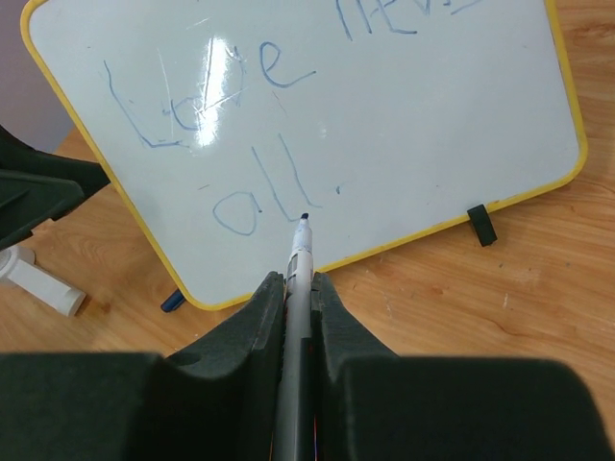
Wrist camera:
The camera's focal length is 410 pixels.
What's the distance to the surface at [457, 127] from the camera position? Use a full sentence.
From the viewpoint of this photo, the surface at [457, 127] is 0.286 meters away.

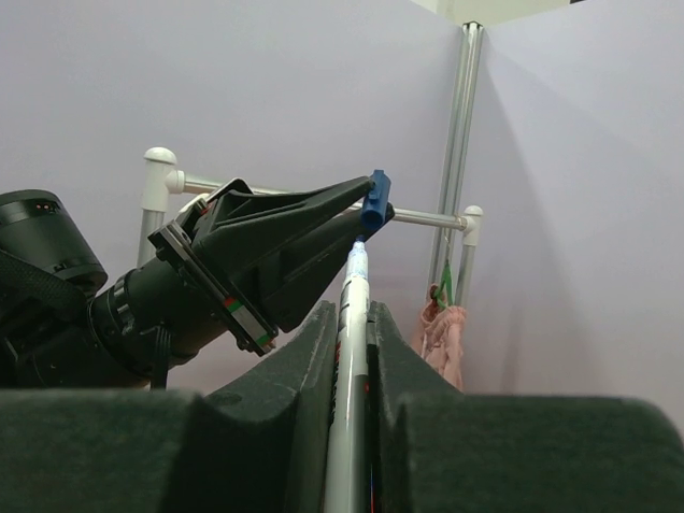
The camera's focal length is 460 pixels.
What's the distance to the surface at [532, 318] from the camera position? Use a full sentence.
From the viewpoint of this photo, the surface at [532, 318] is 0.776 meters away.

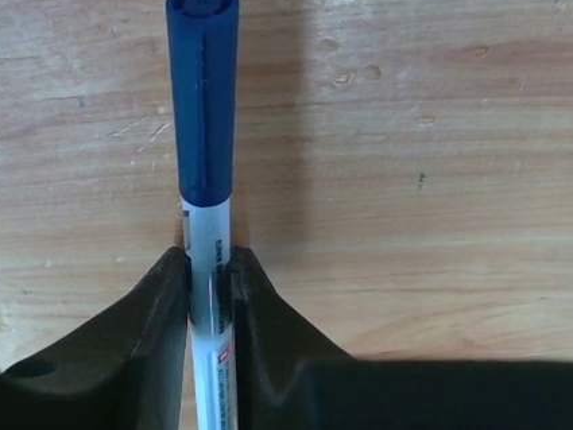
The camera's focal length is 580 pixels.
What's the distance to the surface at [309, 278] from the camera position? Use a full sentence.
From the viewpoint of this photo, the surface at [309, 278] is 0.157 meters away.

